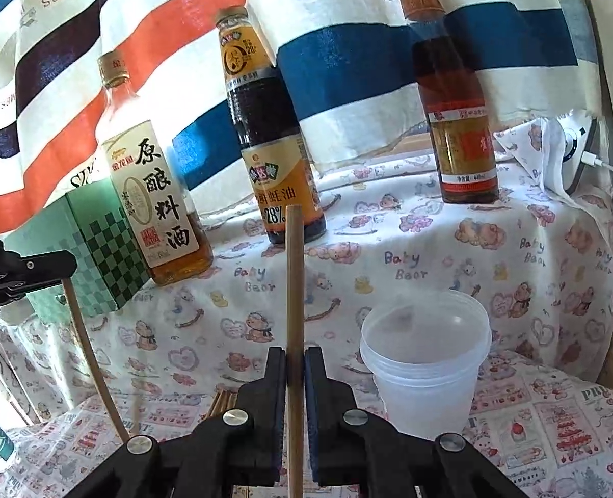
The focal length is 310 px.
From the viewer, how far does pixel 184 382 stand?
0.317m

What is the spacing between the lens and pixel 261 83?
9.58 inches

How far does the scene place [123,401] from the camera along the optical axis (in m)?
0.343

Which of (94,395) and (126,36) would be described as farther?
(94,395)

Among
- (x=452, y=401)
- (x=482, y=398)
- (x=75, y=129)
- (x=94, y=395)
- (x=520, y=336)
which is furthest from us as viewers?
(x=94, y=395)

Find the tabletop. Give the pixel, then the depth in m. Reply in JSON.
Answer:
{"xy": [549, 258], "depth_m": 0.220}

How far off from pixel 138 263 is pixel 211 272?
102 mm

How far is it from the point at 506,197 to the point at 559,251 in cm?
7.5

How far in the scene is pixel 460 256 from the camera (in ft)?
0.801

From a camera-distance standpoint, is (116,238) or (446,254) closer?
(446,254)

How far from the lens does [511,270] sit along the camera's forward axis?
0.243 meters

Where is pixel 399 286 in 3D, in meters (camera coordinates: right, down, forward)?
(0.079, 0.031, 0.255)

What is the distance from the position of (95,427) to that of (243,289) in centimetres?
29.8

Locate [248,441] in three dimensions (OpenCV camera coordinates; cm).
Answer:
(-1.5, 5.0, 7.0)

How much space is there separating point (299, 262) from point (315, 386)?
42mm

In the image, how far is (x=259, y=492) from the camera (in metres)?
0.196

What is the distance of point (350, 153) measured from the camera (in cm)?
22.7

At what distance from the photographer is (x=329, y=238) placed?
0.281 metres
